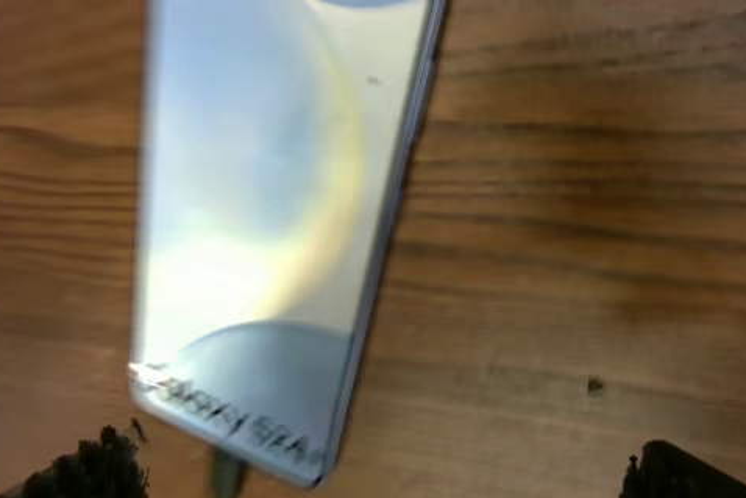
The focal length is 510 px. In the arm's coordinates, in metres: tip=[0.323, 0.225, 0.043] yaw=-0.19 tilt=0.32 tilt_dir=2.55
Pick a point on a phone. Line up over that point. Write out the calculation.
Phone: at (289, 78)
Where the gripper would land: (449, 355)
Error right in the image ≈ -0.040 m
Error up in the image ≈ 0.071 m
Image right, in the arm's axes = (cos(yaw), sin(yaw)) = (cos(-0.19), sin(-0.19)) = (0.982, -0.189)
Image up, in the arm's axes = (-sin(yaw), cos(yaw)) = (0.189, 0.982)
Move = error right × image right + error up × image up = -0.040 × (0.982, -0.189) + 0.071 × (0.189, 0.982) = (-0.026, 0.077) m
New position = tip + move = (0.323, 0.225) + (-0.026, 0.077) = (0.297, 0.302) m
Length of the move = √((-0.026)² + 0.077²) = 0.081 m
Already lined up (within 0.02 m)? 0.081 ≥ 0.02, so no
